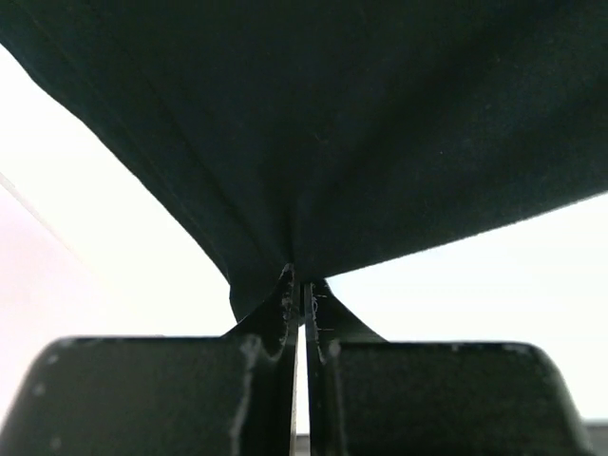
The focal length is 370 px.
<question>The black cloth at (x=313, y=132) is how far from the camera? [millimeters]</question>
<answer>approximately 138 mm</answer>
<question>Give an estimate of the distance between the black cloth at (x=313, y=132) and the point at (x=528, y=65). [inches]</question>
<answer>approximately 2.8 in</answer>
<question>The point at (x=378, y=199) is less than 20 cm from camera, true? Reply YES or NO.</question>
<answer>YES</answer>
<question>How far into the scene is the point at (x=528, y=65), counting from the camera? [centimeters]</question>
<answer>approximately 10.5 cm</answer>
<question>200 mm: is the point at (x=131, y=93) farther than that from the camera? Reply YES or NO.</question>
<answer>NO</answer>
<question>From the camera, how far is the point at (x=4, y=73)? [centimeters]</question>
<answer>approximately 15.4 cm</answer>
